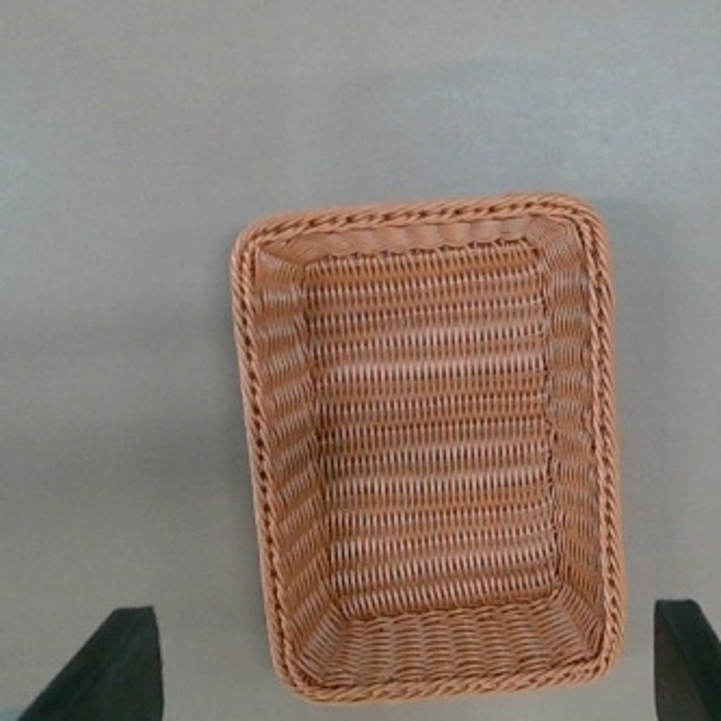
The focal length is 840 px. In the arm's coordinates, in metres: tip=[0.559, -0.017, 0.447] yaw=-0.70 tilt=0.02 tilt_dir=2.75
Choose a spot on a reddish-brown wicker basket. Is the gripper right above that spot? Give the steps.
Reddish-brown wicker basket: at (427, 343)
Going straight down, the gripper lands at: (453, 321)
Offset right in the image ≈ -0.019 m
Offset up in the image ≈ -0.015 m
Image right, in the arm's axes = (cos(yaw), sin(yaw)) = (cos(-0.70), sin(-0.70)) = (0.765, -0.644)
Image up, in the arm's axes = (-sin(yaw), cos(yaw)) = (0.644, 0.765)
Move = offset right * image right + offset up * image up = -0.019 * (0.765, -0.644) + (-0.015) * (0.644, 0.765) = (-0.024, 0.001) m
Target = tip + move = (0.559, -0.017) + (-0.024, 0.001) = (0.535, -0.016) m
Length of the move = sqrt((-0.024)^2 + 0.001^2) = 0.024 m
Lined up (within 0.02 m)? 0.024 >= 0.02, so no
